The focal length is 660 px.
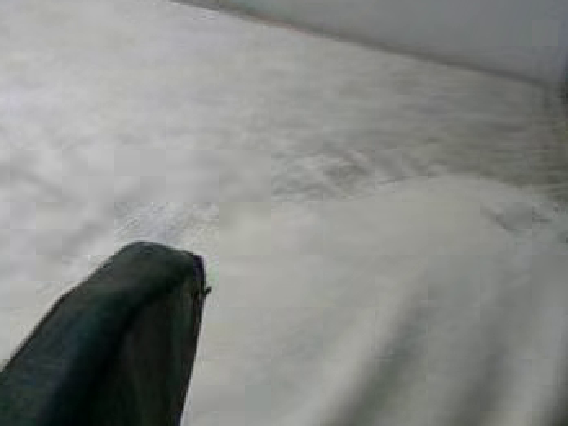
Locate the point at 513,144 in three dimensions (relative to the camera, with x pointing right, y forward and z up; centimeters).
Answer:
(36.0, 102.1, 10.8)

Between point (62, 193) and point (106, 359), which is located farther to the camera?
point (62, 193)

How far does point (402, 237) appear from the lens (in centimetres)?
43.5

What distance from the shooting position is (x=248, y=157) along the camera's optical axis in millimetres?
882

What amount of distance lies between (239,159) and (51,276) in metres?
0.309

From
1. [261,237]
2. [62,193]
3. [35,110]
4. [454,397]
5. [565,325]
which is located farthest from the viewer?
[35,110]

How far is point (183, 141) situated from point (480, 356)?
62.6 cm

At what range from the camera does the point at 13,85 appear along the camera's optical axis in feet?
3.247

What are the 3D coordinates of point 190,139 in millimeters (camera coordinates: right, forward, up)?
(-121, 910, 97)

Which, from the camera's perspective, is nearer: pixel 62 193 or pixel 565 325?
pixel 565 325

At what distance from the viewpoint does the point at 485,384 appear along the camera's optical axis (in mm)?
335

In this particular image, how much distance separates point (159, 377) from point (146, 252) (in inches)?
0.72

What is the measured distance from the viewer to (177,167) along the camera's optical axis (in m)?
0.839

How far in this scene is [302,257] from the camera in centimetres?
41.7

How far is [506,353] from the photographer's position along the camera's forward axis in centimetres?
35.4

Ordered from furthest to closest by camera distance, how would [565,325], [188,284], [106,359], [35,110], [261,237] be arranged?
[35,110] > [261,237] > [565,325] > [188,284] > [106,359]

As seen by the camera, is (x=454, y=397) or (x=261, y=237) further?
(x=261, y=237)

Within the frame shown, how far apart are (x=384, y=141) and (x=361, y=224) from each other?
0.541 meters

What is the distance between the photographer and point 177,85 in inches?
41.84

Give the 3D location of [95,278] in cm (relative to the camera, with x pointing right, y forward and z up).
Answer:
(-2.3, 8.6, -0.8)

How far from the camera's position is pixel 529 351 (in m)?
0.359

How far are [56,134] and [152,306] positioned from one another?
2.773ft

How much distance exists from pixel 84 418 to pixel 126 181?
749 millimetres
